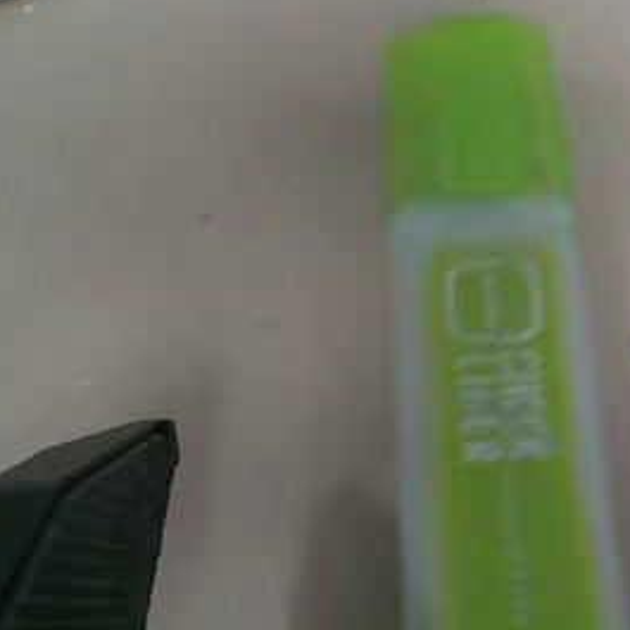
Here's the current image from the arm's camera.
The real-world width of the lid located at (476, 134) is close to 0.9 inches.
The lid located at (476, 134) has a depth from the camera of 4.8 inches.
